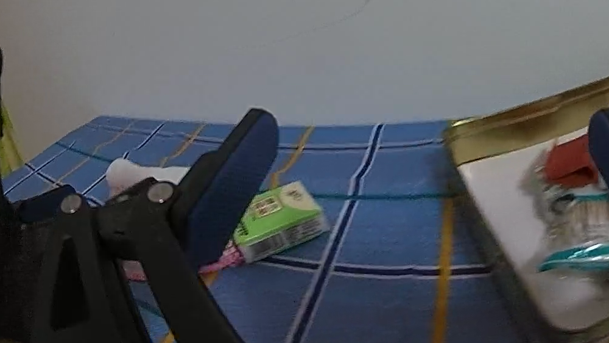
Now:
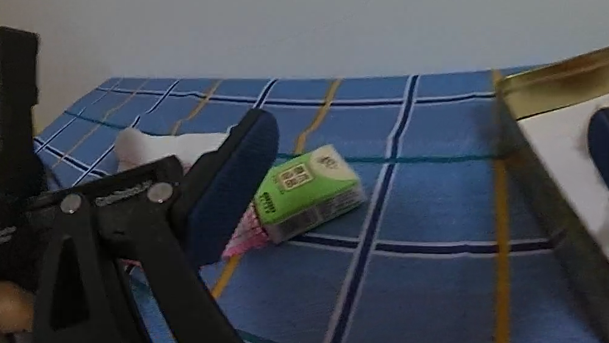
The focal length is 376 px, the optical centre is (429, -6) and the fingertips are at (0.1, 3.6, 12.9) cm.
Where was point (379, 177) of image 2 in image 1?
[342, 210]
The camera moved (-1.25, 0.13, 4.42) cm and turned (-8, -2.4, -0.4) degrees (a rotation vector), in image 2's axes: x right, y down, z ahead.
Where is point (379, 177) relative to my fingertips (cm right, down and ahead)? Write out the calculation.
Match in image 1: (342, 210)
Lens distortion: too large to triangulate
Depth ≈ 22.2 cm
Right of the camera ≈ -3.2 cm
Down from the camera ≈ 11.8 cm
From the fingertips = (right, down, depth) - fingertips = (-3.2, 11.8, 22.2) - (0.1, 3.6, 12.9) = (-3.3, 8.2, 9.3) cm
Would closing now pinch that exact spot? no
